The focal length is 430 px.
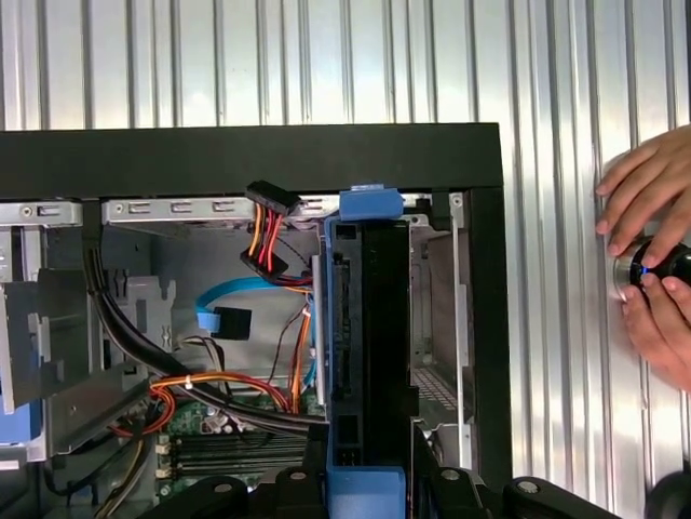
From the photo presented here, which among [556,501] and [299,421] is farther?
[299,421]

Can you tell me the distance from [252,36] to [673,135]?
0.40 metres

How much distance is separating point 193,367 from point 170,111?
23.8 centimetres

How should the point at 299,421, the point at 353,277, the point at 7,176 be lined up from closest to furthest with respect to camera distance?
the point at 353,277
the point at 7,176
the point at 299,421

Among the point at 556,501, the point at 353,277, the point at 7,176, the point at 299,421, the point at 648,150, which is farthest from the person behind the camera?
the point at 648,150

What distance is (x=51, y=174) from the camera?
218 millimetres

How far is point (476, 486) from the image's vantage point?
108mm

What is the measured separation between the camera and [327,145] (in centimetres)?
22.4

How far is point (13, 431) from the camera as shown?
0.22m

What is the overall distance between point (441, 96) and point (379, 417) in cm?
35.9

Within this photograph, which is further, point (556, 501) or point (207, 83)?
point (207, 83)

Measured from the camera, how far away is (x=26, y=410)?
0.22m

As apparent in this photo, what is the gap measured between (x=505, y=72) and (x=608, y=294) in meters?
0.24

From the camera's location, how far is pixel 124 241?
1.080 feet

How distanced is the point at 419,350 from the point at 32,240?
12.01 inches

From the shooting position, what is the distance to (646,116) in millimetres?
415

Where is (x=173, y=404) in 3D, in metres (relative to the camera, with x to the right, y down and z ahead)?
(-0.138, 0.113, 0.340)

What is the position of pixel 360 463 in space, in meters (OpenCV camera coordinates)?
(0.004, 0.058, 0.124)

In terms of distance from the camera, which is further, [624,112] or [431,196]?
[624,112]

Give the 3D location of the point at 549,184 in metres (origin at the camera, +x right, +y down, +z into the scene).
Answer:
(0.197, -0.077, 0.412)

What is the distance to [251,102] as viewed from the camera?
400 mm

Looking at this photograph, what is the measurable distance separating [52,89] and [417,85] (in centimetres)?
34.2

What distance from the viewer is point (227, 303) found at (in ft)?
1.29
